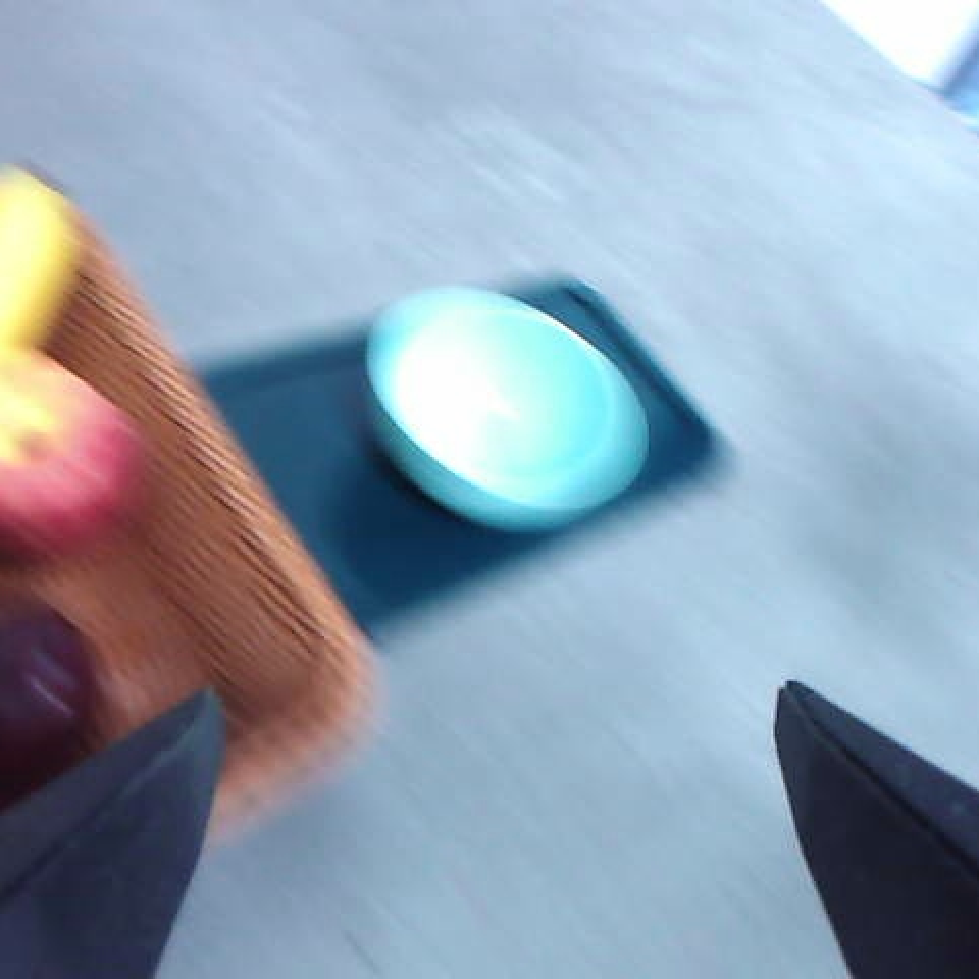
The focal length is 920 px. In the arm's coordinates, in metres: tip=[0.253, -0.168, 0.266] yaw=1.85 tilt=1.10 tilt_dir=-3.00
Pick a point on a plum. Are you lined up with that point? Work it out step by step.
Plum: pixel (9, 696)
Spot straight below the gripper: below the image
Gap right in the image ~ -0.104 m
Gap up in the image ~ 0.075 m
Image right, in the arm's axes = (cos(yaw), sin(yaw)) = (cos(1.85), sin(1.85)) = (-0.276, 0.961)
Image up, in the arm's axes = (-sin(yaw), cos(yaw)) = (-0.961, -0.276)
Move = gap right * image right + gap up * image up = -0.104 * (-0.276, 0.961) + 0.075 * (-0.961, -0.276) = (-0.043, -0.121) m
Goal = tip + move = (0.253, -0.168) + (-0.043, -0.121) = (0.210, -0.289) m
Distance to move = sqrt((-0.043)**2 + (-0.121)**2) = 0.128 m
Lined up (within 0.02 m)? 0.128 >= 0.02, so no
